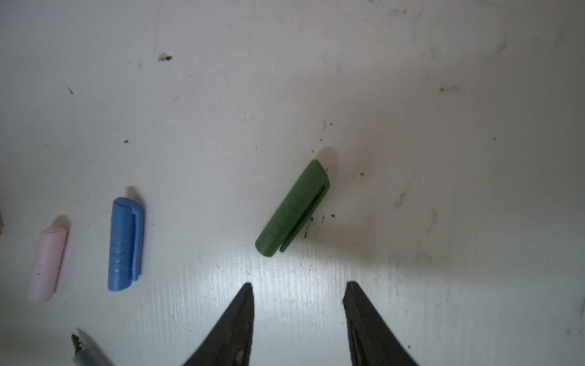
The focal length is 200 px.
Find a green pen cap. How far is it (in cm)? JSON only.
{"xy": [295, 210], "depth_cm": 11.2}
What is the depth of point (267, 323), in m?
0.132
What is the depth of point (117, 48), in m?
0.134
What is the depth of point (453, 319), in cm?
11.3
